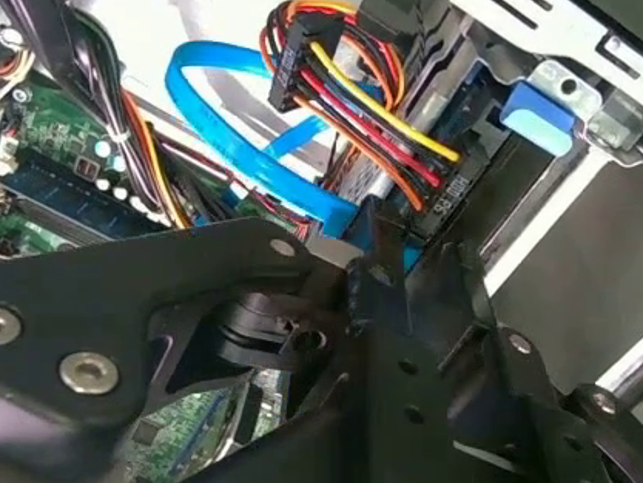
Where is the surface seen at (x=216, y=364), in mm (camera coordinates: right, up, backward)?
(-18, -21, -104)

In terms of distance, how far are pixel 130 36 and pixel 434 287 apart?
225 millimetres

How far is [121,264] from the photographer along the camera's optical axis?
89mm

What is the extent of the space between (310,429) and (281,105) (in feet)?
0.32

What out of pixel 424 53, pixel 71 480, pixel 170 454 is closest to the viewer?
pixel 71 480

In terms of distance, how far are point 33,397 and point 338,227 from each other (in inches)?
3.94

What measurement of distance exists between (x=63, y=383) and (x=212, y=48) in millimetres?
129

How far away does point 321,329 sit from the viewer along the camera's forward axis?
110 millimetres

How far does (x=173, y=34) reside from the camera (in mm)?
298

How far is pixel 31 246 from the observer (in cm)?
34.3

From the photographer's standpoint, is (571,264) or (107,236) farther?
(107,236)

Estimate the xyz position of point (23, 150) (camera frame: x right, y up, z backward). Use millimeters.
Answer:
(-146, 44, -315)

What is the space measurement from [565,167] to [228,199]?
0.511 feet

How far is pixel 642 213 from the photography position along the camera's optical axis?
0.672ft

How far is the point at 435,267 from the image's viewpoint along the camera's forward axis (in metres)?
0.15

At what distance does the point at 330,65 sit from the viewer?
14.6cm

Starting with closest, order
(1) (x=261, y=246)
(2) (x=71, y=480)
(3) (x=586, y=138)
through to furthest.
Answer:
(2) (x=71, y=480) → (1) (x=261, y=246) → (3) (x=586, y=138)

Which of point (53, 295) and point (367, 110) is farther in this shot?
point (367, 110)

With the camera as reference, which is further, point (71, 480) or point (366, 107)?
point (366, 107)

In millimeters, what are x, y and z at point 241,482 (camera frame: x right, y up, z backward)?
(-9, -27, -68)

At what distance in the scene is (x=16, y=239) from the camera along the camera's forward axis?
34.1cm

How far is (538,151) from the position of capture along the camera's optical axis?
5.70 inches

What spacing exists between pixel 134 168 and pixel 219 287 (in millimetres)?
171
